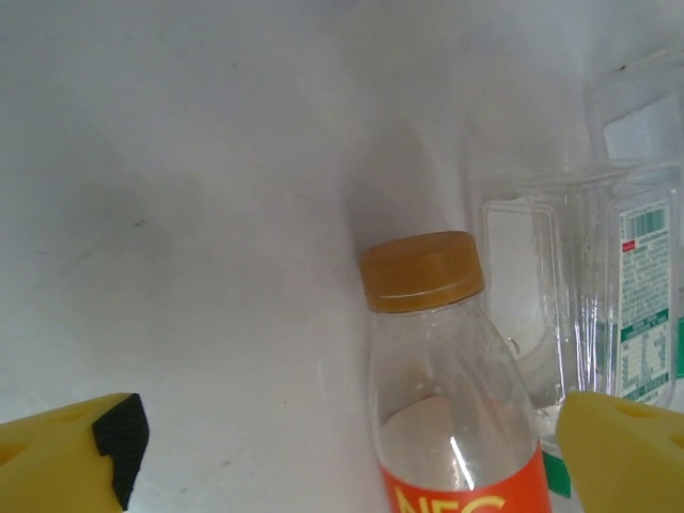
Operator: Find the real distance, not the image one, between pixel (343, 268) and the orange-labelled bottle at (454, 417).
(A) 2.5 inches (B) 1.3 inches
Robot: A
Operator: From the camera's point of view, is pixel (410, 241) or pixel (475, 234) farther away?
(A) pixel (475, 234) (B) pixel (410, 241)
Robot: A
Operator: Estimate the distance from the camera to pixel (49, 73).
(A) 7.4 inches (B) 4.7 inches
Robot: B
Operator: Which is closest to the camera between pixel (343, 268) and the orange-labelled bottle at (454, 417)?
(A) pixel (343, 268) (B) the orange-labelled bottle at (454, 417)
Robot: B
Operator: what depth is pixel (322, 28) at
(A) 8.9 inches (B) 5.8 inches (C) 3.8 inches
Robot: B
Operator: Say the depth of pixel (488, 292).
(A) 7.6 inches (B) 4.3 inches
Robot: A
Operator: What is the Euclidean distance between pixel (475, 234) and pixel (322, 28)?
(A) 7.3 inches (B) 1.3 inches (C) 2.3 inches (D) 4.1 inches
Robot: D
Operator: So how far away from us is pixel (601, 360) in this picture?
(A) 2.6 inches (B) 3.8 inches (C) 5.6 inches (D) 8.3 inches
Robot: C
